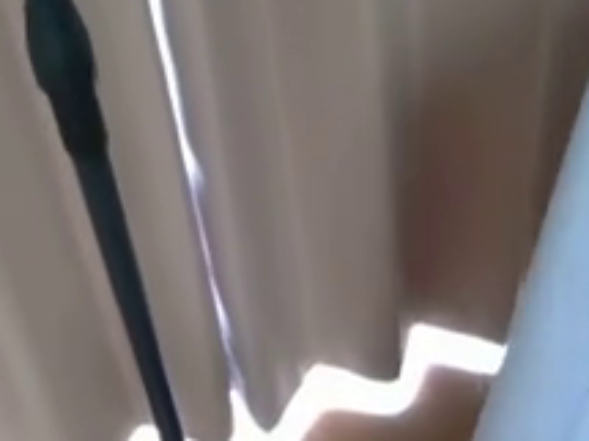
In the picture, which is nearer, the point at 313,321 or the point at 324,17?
the point at 324,17

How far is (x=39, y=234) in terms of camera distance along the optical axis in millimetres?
868

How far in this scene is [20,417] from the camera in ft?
3.304

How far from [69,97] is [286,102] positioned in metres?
0.427

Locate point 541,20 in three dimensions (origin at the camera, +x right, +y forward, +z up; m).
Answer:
(0.234, 0.912, 0.192)

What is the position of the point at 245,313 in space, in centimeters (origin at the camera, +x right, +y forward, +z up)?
(-5.9, 101.0, -10.5)

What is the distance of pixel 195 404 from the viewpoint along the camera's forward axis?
42.77 inches

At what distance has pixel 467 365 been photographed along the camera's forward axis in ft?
3.963

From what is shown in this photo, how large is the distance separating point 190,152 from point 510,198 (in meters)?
0.412

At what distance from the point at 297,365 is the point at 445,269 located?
22.2cm

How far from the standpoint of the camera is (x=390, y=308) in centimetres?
110.3

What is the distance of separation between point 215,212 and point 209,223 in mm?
16

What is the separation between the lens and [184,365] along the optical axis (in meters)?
1.038

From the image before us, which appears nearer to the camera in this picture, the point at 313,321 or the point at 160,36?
the point at 160,36

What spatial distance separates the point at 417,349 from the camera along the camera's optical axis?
1.191m

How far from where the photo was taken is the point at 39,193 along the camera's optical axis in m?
0.847

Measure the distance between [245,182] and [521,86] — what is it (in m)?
0.302

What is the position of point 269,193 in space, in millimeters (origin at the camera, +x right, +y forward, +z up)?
(-29, 921, 28)

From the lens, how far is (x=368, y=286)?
107.3 centimetres

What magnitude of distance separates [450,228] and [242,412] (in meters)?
0.348
